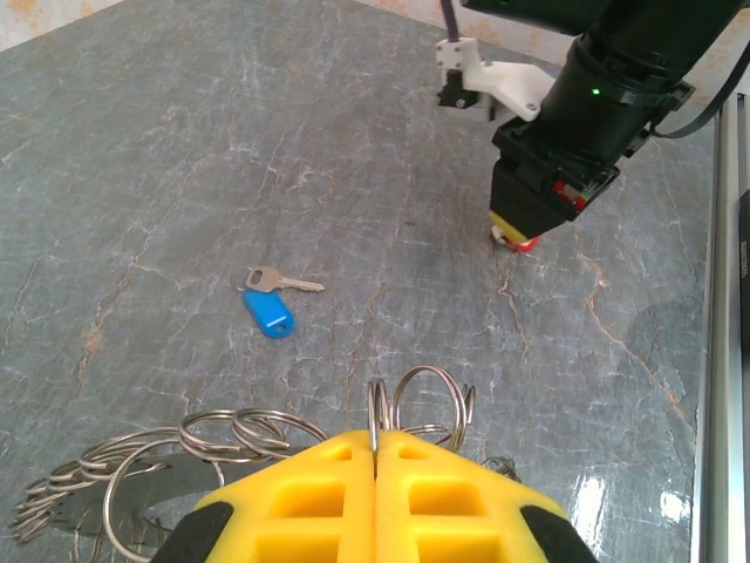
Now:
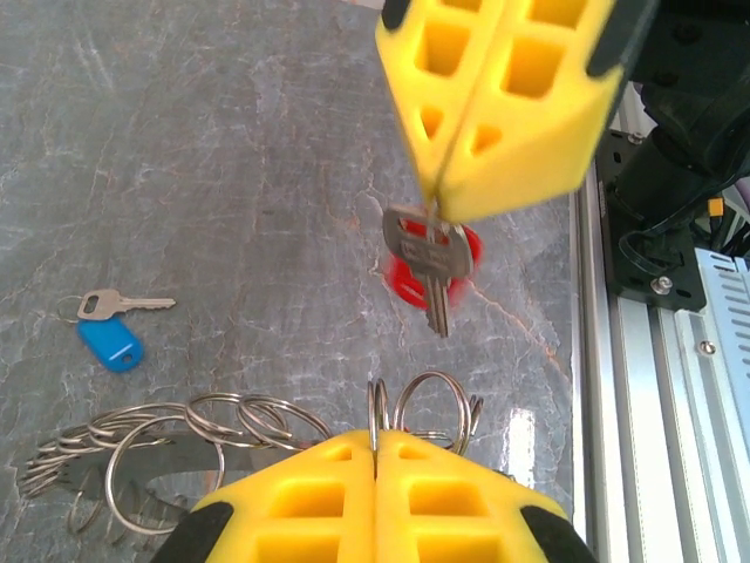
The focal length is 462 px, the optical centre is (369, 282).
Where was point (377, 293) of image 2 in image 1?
[505, 312]
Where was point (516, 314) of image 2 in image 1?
[640, 356]
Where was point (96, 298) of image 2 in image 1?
[260, 273]
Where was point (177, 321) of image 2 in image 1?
[324, 305]
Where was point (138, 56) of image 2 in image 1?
[309, 76]
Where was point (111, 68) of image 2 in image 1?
[286, 84]
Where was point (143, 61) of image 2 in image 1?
[312, 81]
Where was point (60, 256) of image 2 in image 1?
[234, 233]
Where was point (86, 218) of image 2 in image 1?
[256, 206]
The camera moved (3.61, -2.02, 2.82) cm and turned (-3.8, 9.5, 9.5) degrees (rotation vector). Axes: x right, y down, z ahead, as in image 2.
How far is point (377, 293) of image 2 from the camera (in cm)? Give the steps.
In image 1: (505, 312)
Lens distortion: small
With the camera's turn undone = (505, 312) rotated by (3.8, -9.5, -9.5) degrees = (426, 265)
Shift in x = 426 − 377 = 49 px
Pixels from centre = 426 − 369 = 57 px
Depth = (focal length × move right − pixels from centre × move ahead) / shift = (462 × 3.61 − 57 × 2.82) / 49 = (1667.82 − 160.74) / 49 = 1507.08 / 49 = 30.8 cm
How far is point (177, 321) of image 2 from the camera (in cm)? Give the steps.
In image 1: (324, 305)
Lens distortion: small
With the camera's turn undone = (324, 305) rotated by (3.8, -9.5, -9.5) degrees = (247, 288)
Shift in x = 247 − 177 = 70 px
Pixels from centre = 247 − 369 = -122 px
Depth = (focal length × move right − pixels from centre × move ahead) / shift = (462 × 3.61 − (-122) × 2.82) / 70 = (1667.82 − (-344.04)) / 70 = 2011.86 / 70 = 28.7 cm
